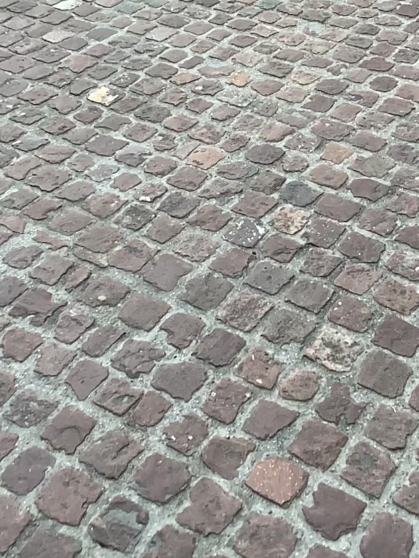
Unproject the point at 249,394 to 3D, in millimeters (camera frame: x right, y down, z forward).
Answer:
(83, 233, 1725)

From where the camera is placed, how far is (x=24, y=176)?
2362 millimetres

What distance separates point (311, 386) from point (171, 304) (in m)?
0.40

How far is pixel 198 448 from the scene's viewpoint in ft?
5.38

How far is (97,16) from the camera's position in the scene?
10.3 ft

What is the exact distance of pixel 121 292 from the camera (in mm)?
1980

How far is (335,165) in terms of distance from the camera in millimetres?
2309

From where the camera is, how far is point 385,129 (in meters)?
2.42

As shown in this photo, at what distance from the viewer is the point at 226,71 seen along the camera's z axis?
2739 millimetres

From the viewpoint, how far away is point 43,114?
8.57ft

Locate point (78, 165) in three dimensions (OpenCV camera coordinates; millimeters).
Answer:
(-377, -329, 2391)

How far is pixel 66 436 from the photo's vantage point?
1683 millimetres

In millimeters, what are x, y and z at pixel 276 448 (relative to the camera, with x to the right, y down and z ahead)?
(130, 322, 1624)

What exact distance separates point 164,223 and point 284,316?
466 millimetres

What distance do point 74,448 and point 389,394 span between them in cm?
63
